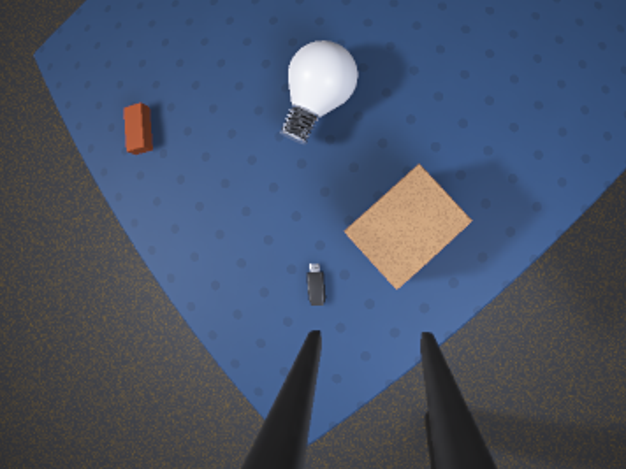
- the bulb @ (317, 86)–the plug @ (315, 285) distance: 16.5 cm
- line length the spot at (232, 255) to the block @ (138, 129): 15.3 cm
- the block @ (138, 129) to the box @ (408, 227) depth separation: 9.6 cm
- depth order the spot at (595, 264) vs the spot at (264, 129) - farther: the spot at (595, 264)
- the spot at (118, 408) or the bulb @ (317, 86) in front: the bulb @ (317, 86)
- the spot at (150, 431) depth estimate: 120.5 cm
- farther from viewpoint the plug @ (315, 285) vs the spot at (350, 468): the spot at (350, 468)
